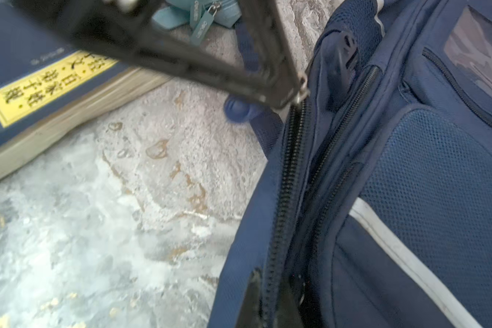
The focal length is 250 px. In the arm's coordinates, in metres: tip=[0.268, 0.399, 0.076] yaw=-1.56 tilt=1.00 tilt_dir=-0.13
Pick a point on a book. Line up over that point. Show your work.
Book: pixel (15, 86)
Spot straight below the gripper: (238, 283)
Gap right in the image ≈ -0.148 m
Gap up in the image ≈ 0.102 m
Image right, in the arm's axes = (cos(yaw), sin(yaw)) = (cos(-1.56), sin(-1.56)) = (0.011, -1.000)
Image up, in the arm's axes = (-sin(yaw), cos(yaw)) = (1.000, 0.011)
Move = gap right × image right + gap up × image up = -0.148 × (0.011, -1.000) + 0.102 × (1.000, 0.011) = (0.100, 0.149) m
Goal = tip + move = (0.268, 0.399) + (0.100, 0.149) = (0.368, 0.548) m
Distance to move = √(0.100² + 0.149²) = 0.179 m
Lined up before the move (within 0.02 m)? 0.179 ≥ 0.02, so no
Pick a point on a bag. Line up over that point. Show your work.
Bag: pixel (415, 249)
Spot straight below the gripper: (238, 283)
Gap right in the image ≈ 0.077 m
Gap up in the image ≈ 0.013 m
Image right, in the arm's axes = (cos(yaw), sin(yaw)) = (cos(-1.56), sin(-1.56)) = (0.011, -1.000)
Image up, in the arm's axes = (-sin(yaw), cos(yaw)) = (1.000, 0.011)
Move = gap right × image right + gap up × image up = 0.077 × (0.011, -1.000) + 0.013 × (1.000, 0.011) = (0.014, -0.077) m
Goal = tip + move = (0.268, 0.399) + (0.014, -0.077) = (0.282, 0.322) m
Distance to move = √(0.014² + (-0.077)²) = 0.078 m
Lined up before the move (within 0.02 m)? 0.078 ≥ 0.02, so no
